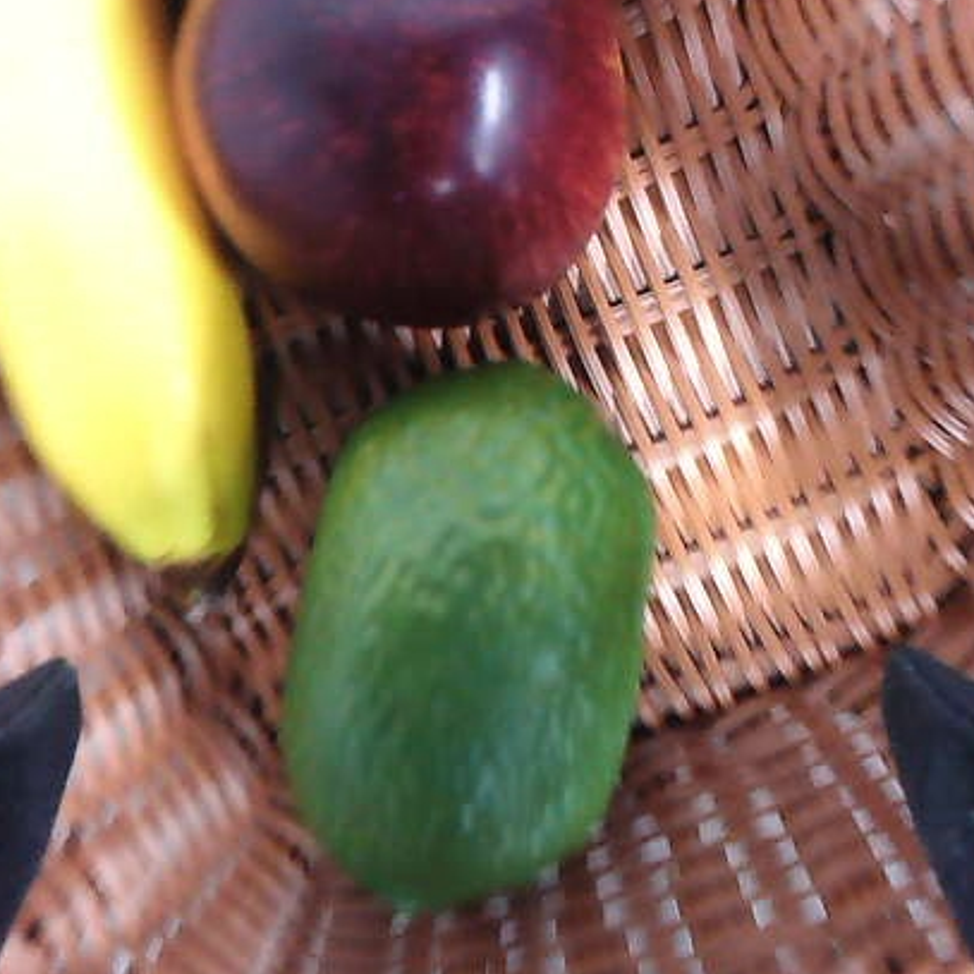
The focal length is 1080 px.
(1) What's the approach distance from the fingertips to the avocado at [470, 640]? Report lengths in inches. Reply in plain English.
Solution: The gripper's remaining advance to be level with the avocado at [470, 640] is 0.7 in.
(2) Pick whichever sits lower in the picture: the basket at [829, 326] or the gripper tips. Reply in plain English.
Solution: The gripper tips are lower in the picture.
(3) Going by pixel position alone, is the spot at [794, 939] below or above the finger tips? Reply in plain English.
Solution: The spot at [794, 939] appears below the finger tips in the photo.
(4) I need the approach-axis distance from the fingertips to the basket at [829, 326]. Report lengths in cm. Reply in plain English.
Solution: To be level with the basket at [829, 326], the gripper must still advance 7.5 cm.
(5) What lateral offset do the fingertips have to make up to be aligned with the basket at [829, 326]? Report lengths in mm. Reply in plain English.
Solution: Lining my fingers up with the basket at [829, 326] takes a sideways move of 57 mm to the right.
